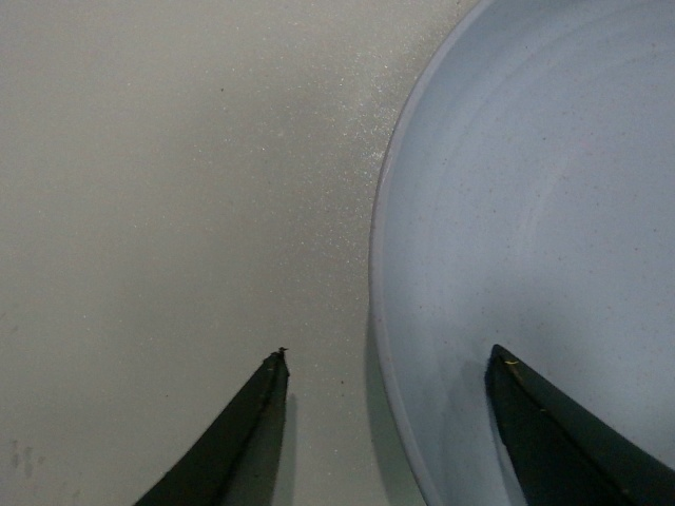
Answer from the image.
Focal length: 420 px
Question: How would you describe where the plate at x=548, y=212 is, relative to the fingers, on all three gripper axes?
Answer: Right by 5.0 centimetres, up by 2.2 centimetres and forward by 3.1 centimetres.

